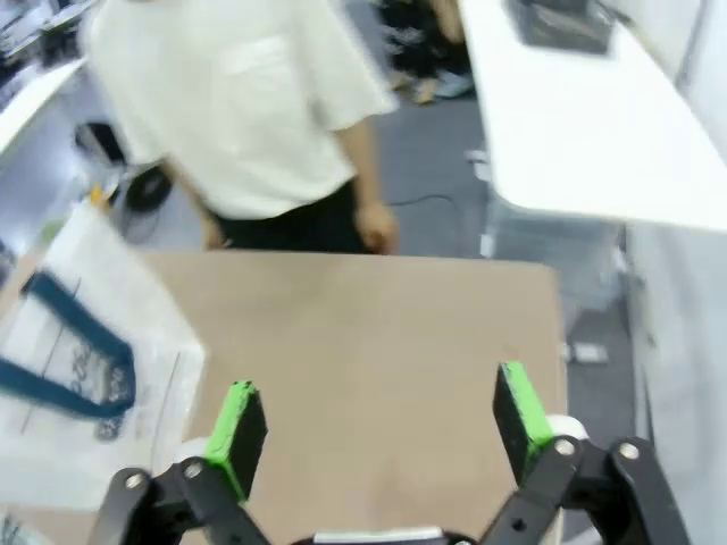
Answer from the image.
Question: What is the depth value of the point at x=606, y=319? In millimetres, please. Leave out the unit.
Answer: 1441

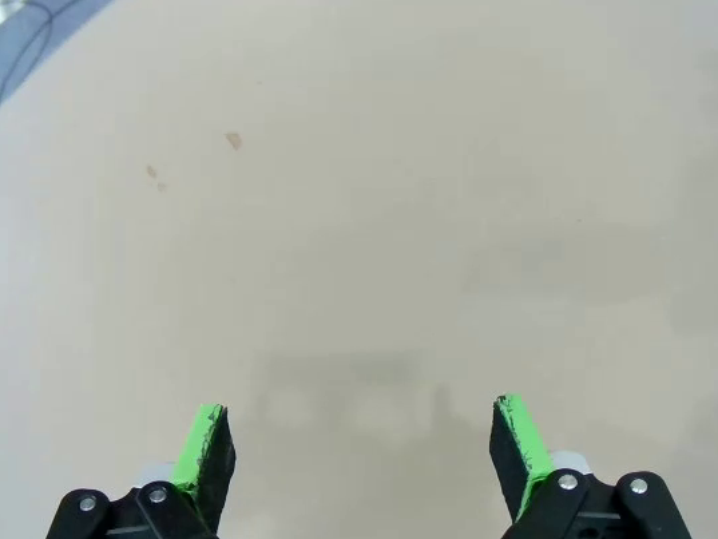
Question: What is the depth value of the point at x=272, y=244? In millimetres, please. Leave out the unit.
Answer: 267

